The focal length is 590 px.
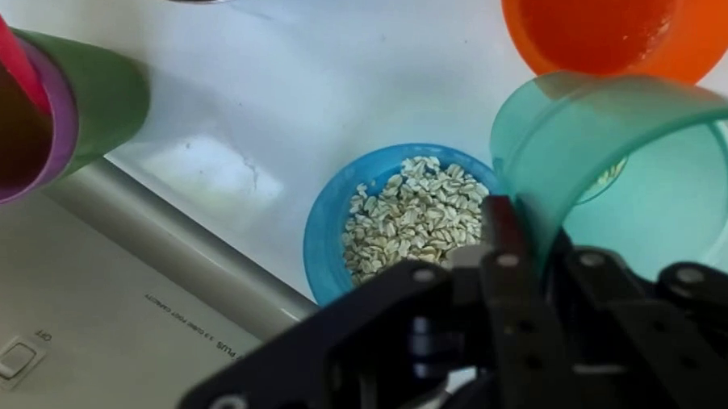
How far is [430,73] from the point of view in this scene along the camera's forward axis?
0.34 metres

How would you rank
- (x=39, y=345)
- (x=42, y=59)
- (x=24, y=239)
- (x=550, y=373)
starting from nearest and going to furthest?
(x=550, y=373) < (x=42, y=59) < (x=39, y=345) < (x=24, y=239)

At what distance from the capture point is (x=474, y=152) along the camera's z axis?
0.34 m

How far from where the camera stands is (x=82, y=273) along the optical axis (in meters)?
0.33

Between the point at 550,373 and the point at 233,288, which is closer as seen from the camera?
the point at 550,373

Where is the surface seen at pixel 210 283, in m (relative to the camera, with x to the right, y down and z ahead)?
(-0.093, 0.048, 0.372)

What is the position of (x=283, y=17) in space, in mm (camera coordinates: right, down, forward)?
(-46, -107, 337)

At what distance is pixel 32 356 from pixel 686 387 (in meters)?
0.29

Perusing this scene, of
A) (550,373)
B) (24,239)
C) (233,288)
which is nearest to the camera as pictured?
(550,373)

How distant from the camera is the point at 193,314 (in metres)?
0.34

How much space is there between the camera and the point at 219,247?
1.225 ft

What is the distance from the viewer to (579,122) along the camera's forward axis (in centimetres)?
15.3

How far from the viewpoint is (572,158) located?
14.3 cm

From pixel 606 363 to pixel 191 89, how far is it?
30.2cm

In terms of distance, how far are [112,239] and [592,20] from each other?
30.0cm

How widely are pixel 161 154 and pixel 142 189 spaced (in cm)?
2.6

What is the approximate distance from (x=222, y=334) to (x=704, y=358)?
0.29 metres

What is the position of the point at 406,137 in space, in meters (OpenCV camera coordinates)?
(0.025, -0.039, 0.345)

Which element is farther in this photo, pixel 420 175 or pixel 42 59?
pixel 420 175

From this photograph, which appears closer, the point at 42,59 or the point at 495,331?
the point at 495,331

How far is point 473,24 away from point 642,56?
0.10 meters

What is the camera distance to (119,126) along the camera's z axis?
31.1cm

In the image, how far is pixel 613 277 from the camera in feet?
0.39
